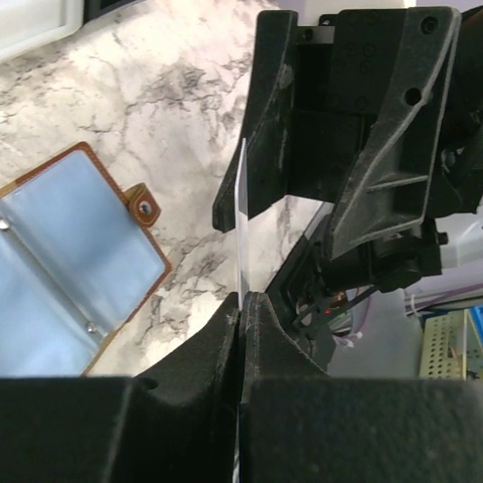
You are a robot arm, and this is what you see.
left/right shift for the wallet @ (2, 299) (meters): left 0.118
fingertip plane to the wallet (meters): 0.033
